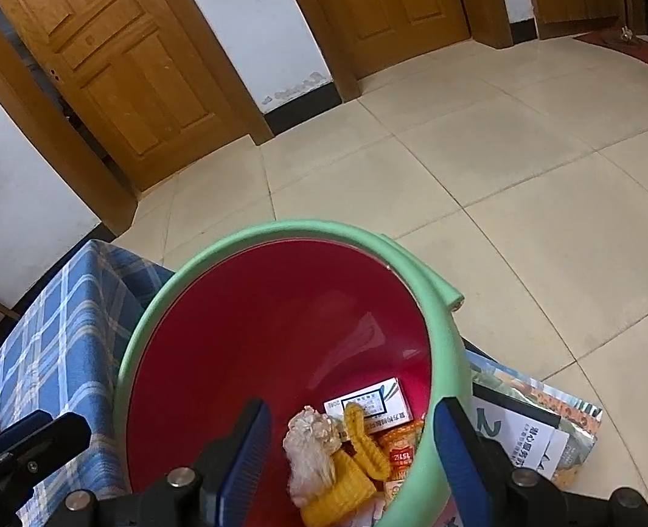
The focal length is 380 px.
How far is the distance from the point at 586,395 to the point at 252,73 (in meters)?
1.62

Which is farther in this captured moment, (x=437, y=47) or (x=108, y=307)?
(x=437, y=47)

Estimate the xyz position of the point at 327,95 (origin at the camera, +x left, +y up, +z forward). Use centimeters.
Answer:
(-0.6, 77.7, 160.5)

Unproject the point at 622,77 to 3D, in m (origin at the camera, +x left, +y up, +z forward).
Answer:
(-1.236, 0.864, 1.071)

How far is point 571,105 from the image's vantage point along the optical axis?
1049 millimetres

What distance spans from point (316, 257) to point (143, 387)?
0.16 m

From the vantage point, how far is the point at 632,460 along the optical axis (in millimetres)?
393

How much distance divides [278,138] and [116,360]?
5.036 feet

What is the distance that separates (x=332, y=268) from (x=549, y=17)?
2149 mm

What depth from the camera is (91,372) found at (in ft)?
0.71

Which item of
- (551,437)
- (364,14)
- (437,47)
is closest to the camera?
(551,437)

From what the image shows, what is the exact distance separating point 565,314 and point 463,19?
1.83m

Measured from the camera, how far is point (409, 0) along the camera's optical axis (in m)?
1.55

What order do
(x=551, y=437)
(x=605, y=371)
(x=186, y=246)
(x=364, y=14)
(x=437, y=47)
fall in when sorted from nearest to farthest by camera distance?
(x=551, y=437) < (x=605, y=371) < (x=186, y=246) < (x=364, y=14) < (x=437, y=47)

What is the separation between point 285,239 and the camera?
0.26 meters

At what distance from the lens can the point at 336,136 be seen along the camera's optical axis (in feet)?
4.72

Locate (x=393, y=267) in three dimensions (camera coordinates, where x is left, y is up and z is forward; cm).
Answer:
(-3.6, -0.2, 19.2)

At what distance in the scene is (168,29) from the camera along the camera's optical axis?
1.39 m

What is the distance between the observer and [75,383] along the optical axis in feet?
0.70

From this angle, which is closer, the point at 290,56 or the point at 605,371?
the point at 605,371

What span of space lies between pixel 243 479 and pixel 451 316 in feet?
0.38

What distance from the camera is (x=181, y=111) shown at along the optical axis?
67.55 inches

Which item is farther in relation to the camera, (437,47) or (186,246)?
(437,47)
